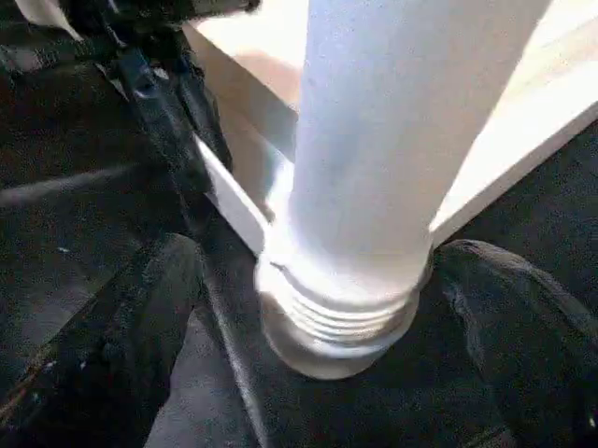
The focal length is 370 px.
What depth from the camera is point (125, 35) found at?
17.1 cm

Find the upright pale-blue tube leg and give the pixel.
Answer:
(392,159)

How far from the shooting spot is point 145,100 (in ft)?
0.56
